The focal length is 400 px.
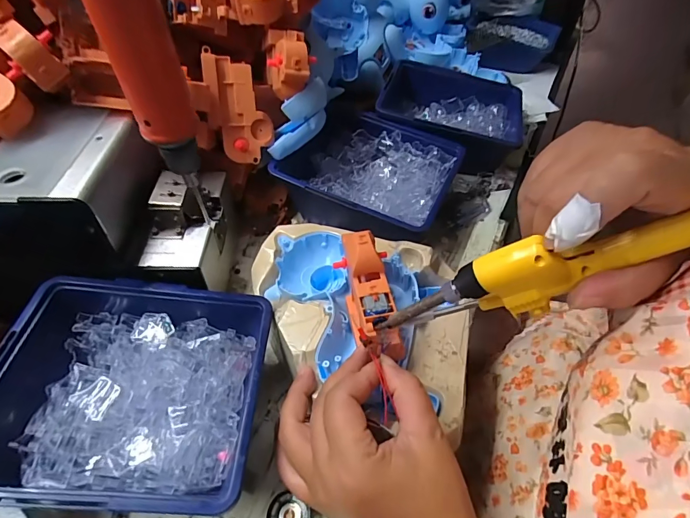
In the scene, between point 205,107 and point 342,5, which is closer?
point 205,107

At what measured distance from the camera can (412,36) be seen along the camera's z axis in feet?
2.07

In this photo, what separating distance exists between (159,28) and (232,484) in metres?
0.24

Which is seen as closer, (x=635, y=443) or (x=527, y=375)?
(x=635, y=443)

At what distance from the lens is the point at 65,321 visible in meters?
0.29

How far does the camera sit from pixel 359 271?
0.28m

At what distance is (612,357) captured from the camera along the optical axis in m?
0.20

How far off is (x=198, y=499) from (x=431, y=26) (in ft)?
2.17

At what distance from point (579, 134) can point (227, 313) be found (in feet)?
0.85

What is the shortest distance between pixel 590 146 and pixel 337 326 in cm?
20.3

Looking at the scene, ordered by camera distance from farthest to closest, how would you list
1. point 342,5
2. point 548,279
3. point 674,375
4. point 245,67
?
point 342,5 > point 245,67 > point 548,279 > point 674,375

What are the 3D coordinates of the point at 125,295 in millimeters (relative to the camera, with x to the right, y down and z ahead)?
(-164, 27, 295)

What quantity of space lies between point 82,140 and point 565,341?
402 mm

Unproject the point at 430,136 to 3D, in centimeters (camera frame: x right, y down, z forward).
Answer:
(9.3, -13.3, 43.2)

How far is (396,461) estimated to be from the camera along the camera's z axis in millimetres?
204

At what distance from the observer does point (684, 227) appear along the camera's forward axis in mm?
177

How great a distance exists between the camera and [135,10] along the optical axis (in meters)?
0.19

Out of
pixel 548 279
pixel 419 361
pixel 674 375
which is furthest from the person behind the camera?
pixel 419 361

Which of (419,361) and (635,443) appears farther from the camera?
(419,361)

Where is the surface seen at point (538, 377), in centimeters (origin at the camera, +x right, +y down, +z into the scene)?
(15.2, 9.3, 31.1)

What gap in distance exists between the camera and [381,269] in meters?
0.28

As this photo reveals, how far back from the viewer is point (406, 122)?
43.7 centimetres

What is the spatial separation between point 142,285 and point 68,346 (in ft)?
0.22
